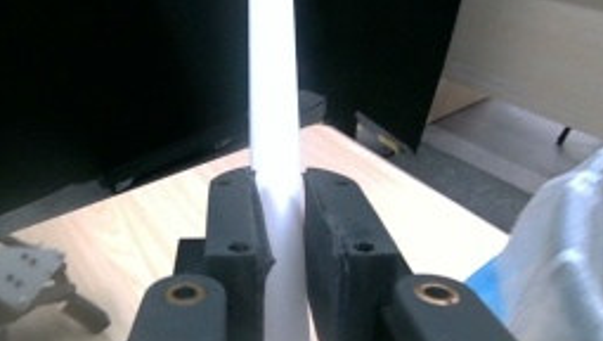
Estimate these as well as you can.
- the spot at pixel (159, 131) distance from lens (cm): 165
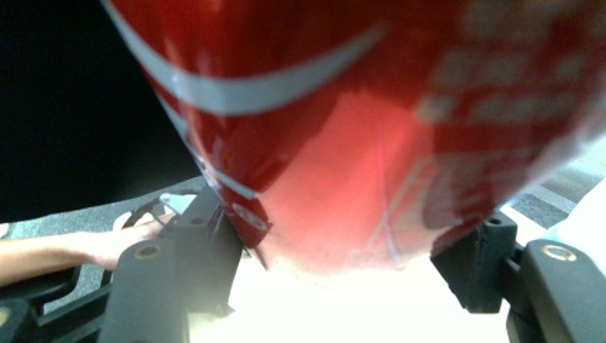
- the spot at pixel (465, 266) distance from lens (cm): 8
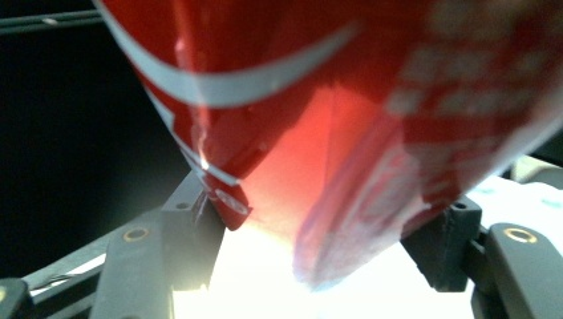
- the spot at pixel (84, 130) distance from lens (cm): 120
